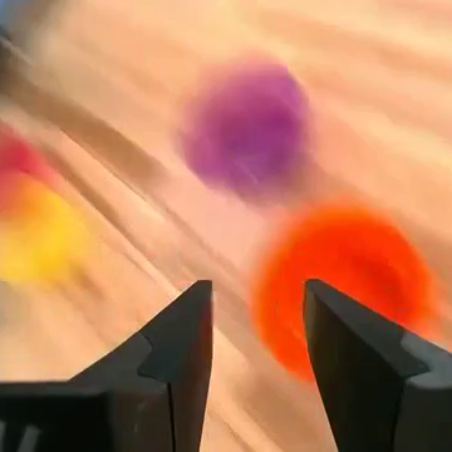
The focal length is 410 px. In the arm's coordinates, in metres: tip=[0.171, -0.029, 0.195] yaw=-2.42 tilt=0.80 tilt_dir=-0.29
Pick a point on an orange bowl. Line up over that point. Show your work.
Orange bowl: at (349, 283)
Going straight down, the gripper lands at: (386, 330)
Gap right in the picture ≈ -0.023 m
Gap up in the picture ≈ 0.036 m
Picture right, in the arm's axes = (cos(yaw), sin(yaw)) = (cos(-2.42), sin(-2.42)) = (-0.751, -0.661)
Picture up, in the arm's axes = (-sin(yaw), cos(yaw)) = (0.661, -0.751)
Move = gap right × picture right + gap up × picture up = -0.023 × (-0.751, -0.661) + 0.036 × (0.661, -0.751) = (0.041, -0.012) m
Target = tip + move = (0.171, -0.029) + (0.041, -0.012) = (0.212, -0.041) m
Length of the move = √(0.041² + (-0.012)²) = 0.043 m
Lined up already (within 0.02 m)? 0.043 ≥ 0.02, so no
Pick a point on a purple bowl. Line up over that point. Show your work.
Purple bowl: at (247, 126)
Going straight down, the gripper lands at: (386, 330)
Gap right in the picture ≈ -0.108 m
Gap up in the picture ≈ 0.198 m
Picture right, in the arm's axes = (cos(yaw), sin(yaw)) = (cos(-2.42), sin(-2.42)) = (-0.751, -0.661)
Picture up, in the arm's axes = (-sin(yaw), cos(yaw)) = (0.661, -0.751)
Move = gap right × picture right + gap up × picture up = -0.108 × (-0.751, -0.661) + 0.198 × (0.661, -0.751) = (0.212, -0.077) m
Target = tip + move = (0.171, -0.029) + (0.212, -0.077) = (0.383, -0.106) m
Length of the move = √(0.212² + (-0.077)²) = 0.226 m
Lined up already (within 0.02 m)? 0.226 ≥ 0.02, so no
